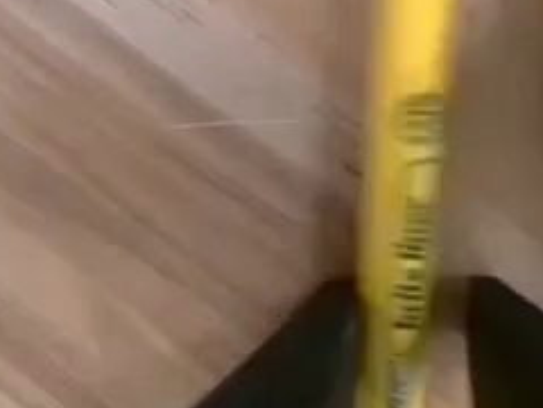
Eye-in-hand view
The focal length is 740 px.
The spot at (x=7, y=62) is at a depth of 3.8 inches.
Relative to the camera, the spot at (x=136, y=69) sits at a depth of 3.7 inches.
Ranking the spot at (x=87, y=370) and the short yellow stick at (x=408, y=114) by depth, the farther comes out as the spot at (x=87, y=370).
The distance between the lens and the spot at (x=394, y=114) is 3.4 inches.
